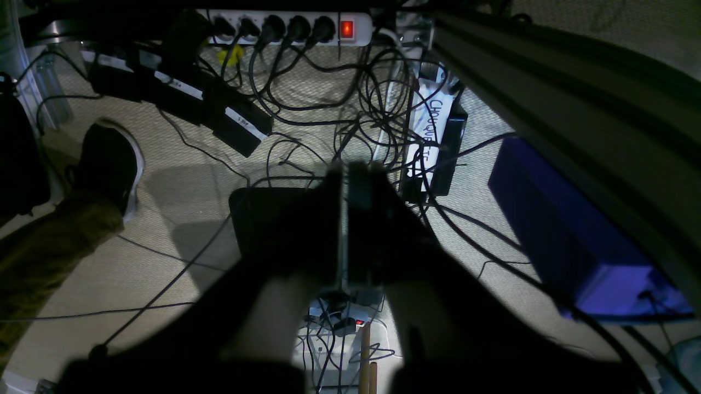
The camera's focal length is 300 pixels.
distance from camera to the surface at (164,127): 56cm
